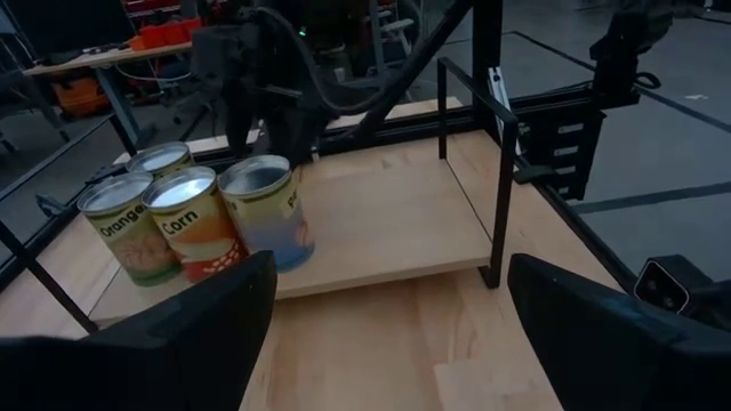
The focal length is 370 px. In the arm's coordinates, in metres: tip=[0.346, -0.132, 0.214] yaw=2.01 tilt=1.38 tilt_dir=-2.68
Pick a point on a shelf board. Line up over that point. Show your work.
Shelf board: pixel (400, 217)
Going straight down, the gripper lands: below the picture
Gap right in the picture ≈ 0.009 m
Gap up in the picture ≈ 0.268 m
Picture right, in the arm's axes = (cos(yaw), sin(yaw)) = (cos(2.01), sin(2.01)) = (-0.425, 0.905)
Picture up, in the arm's axes = (-sin(yaw), cos(yaw)) = (-0.905, -0.425)
Move = gap right · picture right + gap up · picture up = 0.009 · (-0.425, 0.905) + 0.268 · (-0.905, -0.425) = (-0.246, -0.106) m
Goal = tip + move = (0.346, -0.132) + (-0.246, -0.106) = (0.100, -0.238) m
Length of the move = √((-0.246)² + (-0.106)²) = 0.268 m
Lined up already (within 0.02 m)? 0.268 ≥ 0.02, so no
